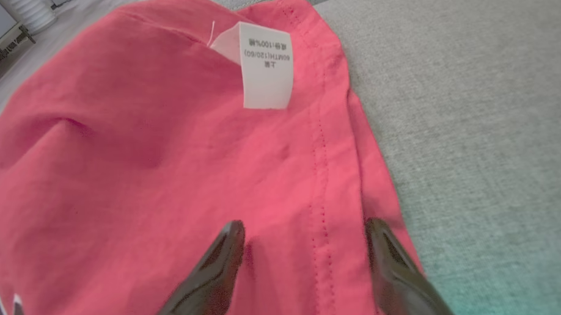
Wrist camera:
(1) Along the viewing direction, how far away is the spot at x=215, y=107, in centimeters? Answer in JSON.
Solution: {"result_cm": 16}
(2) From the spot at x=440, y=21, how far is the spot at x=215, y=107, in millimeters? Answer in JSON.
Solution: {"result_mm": 135}
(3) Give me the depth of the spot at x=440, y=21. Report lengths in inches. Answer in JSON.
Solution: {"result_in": 7}
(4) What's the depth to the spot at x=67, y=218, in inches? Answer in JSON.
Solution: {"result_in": 4}
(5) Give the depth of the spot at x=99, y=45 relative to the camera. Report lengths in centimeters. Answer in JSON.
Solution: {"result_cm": 14}
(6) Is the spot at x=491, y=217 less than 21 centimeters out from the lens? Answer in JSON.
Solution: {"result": true}
